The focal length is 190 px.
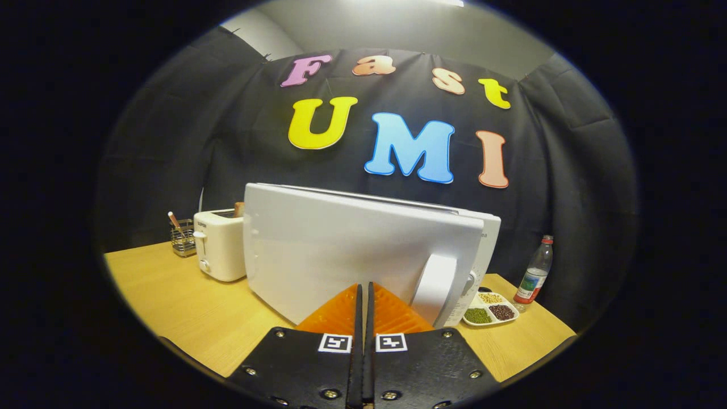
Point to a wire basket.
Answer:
(183, 237)

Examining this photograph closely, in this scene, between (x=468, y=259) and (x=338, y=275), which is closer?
(x=468, y=259)

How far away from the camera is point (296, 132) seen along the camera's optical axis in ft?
2.173

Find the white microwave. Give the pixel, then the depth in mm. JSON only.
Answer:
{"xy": [488, 241], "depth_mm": 205}

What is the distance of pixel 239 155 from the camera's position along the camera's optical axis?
0.663m

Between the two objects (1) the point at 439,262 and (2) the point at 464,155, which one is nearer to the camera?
(1) the point at 439,262

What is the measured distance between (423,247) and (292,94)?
0.960 meters

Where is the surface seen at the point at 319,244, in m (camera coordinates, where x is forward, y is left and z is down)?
(0.164, 0.045, 0.034)

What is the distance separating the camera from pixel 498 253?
0.601m

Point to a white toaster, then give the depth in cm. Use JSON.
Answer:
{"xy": [220, 244], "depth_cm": 25.5}

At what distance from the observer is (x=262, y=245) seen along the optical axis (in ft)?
0.698

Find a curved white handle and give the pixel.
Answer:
[434,287]

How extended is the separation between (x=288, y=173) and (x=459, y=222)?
0.688m

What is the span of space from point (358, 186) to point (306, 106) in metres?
0.492

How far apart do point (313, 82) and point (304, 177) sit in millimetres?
578

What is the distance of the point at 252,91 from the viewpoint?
2.148 ft

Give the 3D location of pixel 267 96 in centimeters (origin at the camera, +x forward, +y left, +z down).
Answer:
(66.7, 51.9, -67.6)

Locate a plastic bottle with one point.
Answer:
(534,272)

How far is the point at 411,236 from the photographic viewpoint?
0.130 meters

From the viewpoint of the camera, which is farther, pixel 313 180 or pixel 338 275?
pixel 313 180

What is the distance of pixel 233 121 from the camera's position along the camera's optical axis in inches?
25.64

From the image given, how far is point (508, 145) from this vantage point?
0.607 metres

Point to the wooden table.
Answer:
(187,307)
